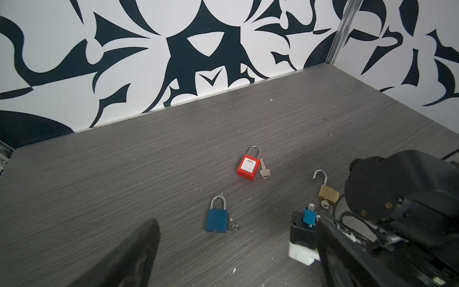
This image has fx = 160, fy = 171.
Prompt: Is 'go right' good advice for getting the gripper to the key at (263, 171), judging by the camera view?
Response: yes

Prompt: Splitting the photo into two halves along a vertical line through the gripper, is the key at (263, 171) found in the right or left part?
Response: right

